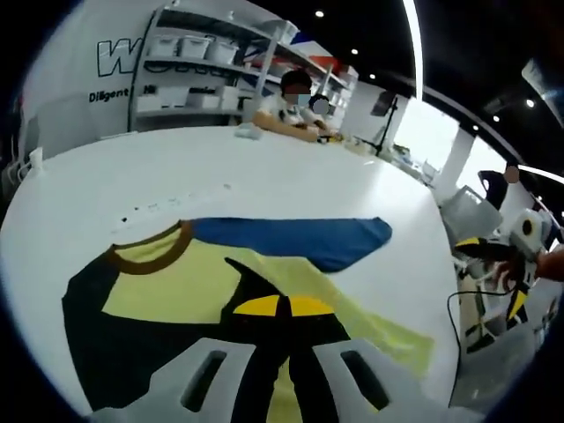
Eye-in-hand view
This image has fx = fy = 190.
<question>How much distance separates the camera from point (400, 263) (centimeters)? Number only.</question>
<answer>33.1</answer>
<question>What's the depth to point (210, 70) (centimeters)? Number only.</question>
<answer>187.9</answer>
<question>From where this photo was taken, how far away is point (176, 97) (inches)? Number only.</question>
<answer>60.4</answer>
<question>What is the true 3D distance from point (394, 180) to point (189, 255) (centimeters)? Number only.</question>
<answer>114.5</answer>
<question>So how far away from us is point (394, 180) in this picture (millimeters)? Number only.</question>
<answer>1003</answer>
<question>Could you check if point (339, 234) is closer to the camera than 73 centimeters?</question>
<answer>Yes.</answer>
